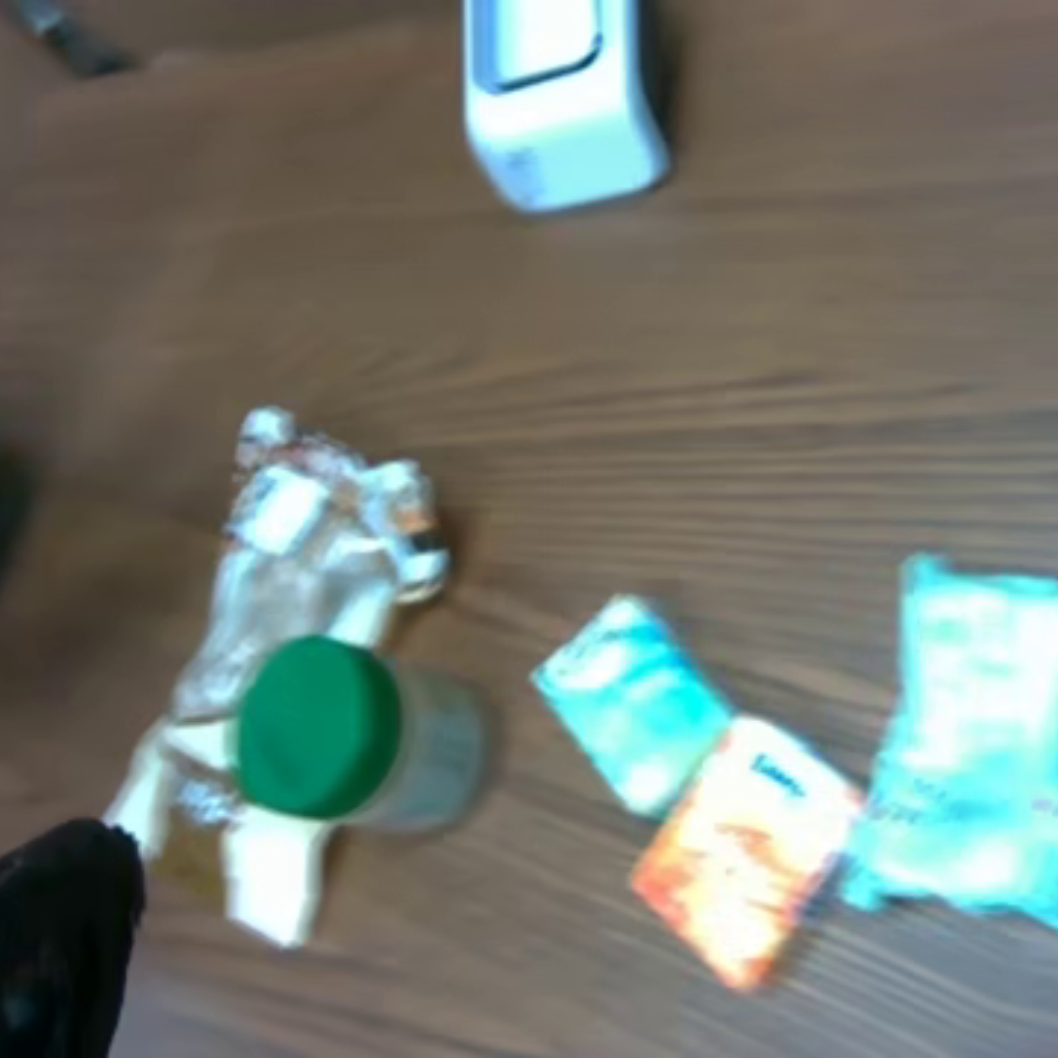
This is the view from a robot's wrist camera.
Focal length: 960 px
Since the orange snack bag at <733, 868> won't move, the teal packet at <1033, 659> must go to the left in the image to meet it.
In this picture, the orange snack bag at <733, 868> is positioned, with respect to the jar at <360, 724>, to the right.
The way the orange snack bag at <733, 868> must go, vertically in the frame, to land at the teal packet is up.
